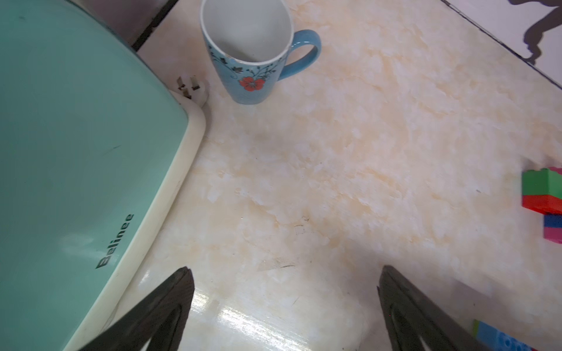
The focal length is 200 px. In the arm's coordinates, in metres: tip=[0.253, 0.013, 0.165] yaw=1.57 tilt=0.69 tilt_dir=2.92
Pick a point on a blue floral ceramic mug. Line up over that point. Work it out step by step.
Blue floral ceramic mug: pixel (250, 66)
Spot straight below the gripper: (261, 238)
Gap right in the image ~ -0.019 m
Gap up in the image ~ 0.144 m
Image right, in the arm's axes = (cos(yaw), sin(yaw)) = (cos(1.57), sin(1.57)) = (0.001, 1.000)
Image up, in the arm's axes = (-sin(yaw), cos(yaw)) = (-1.000, 0.001)
Move = gap right * image right + gap up * image up = -0.019 * (0.001, 1.000) + 0.144 * (-1.000, 0.001) = (-0.144, -0.019) m
Goal = tip + move = (0.253, 0.013) + (-0.144, -0.019) = (0.109, -0.006) m
Length of the move = sqrt((-0.144)**2 + (-0.019)**2) = 0.145 m
Lined up before moving (within 0.02 m)? 0.145 >= 0.02, so no
